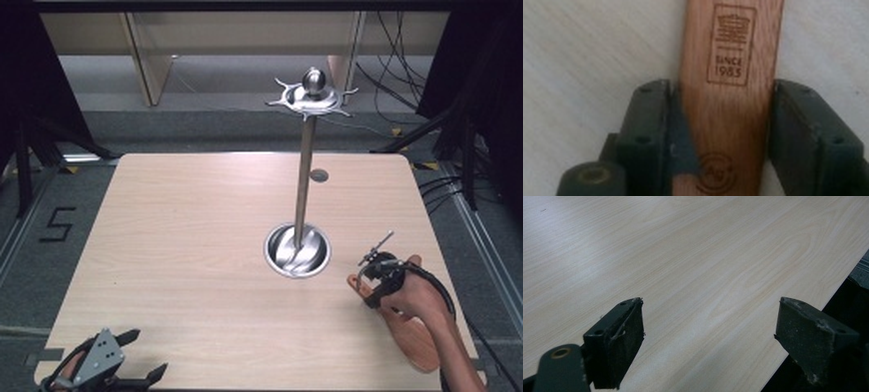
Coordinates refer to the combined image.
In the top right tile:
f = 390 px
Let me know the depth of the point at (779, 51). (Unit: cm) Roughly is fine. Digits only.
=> 11
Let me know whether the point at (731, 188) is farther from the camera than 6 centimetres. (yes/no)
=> yes
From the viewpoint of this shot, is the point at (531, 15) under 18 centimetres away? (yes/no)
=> yes
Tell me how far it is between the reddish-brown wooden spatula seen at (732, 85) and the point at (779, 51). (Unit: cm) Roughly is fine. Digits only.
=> 2
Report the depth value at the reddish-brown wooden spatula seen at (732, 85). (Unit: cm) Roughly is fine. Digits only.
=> 11
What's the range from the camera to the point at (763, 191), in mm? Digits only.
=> 121
